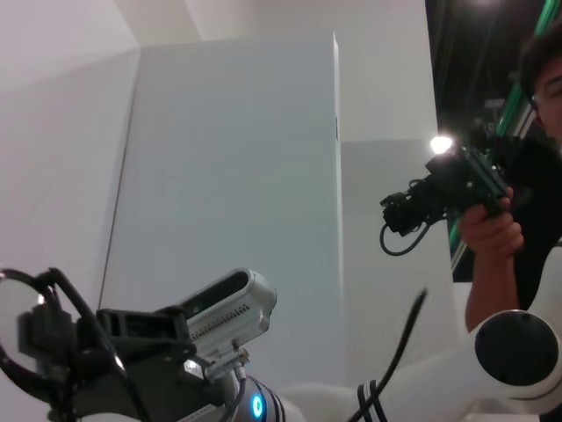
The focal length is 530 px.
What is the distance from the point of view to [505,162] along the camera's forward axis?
1103 millimetres

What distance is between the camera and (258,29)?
2.159 metres

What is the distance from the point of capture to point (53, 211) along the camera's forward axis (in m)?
0.741

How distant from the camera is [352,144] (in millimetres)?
1915

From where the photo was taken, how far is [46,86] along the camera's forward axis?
74.1 cm

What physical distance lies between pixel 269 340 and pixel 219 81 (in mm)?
475

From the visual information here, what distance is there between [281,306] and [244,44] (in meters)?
0.499

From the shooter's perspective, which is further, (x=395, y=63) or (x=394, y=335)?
(x=395, y=63)

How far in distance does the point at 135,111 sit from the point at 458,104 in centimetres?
373.9

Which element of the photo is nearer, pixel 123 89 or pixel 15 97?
pixel 15 97

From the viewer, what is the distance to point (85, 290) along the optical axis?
2.662 ft

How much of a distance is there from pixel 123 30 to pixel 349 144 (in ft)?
3.577

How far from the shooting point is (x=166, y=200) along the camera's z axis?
2.954 feet

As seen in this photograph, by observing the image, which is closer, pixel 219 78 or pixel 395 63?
pixel 219 78

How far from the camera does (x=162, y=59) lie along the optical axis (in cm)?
101.4

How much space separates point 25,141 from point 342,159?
1332 mm

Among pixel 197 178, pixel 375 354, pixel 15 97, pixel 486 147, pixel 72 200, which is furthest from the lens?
pixel 375 354

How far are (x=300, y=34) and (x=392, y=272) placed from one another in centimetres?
96.4

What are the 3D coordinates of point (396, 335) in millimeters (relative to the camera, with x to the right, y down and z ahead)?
(375, 378, 1665)

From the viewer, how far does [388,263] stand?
1743mm

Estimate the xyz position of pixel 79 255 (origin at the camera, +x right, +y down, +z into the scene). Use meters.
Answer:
(-0.290, 0.062, 0.799)

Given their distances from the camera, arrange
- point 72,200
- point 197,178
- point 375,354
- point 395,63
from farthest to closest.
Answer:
point 395,63 → point 375,354 → point 197,178 → point 72,200

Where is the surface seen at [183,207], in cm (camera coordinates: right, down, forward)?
(-15.2, -0.9, 89.0)
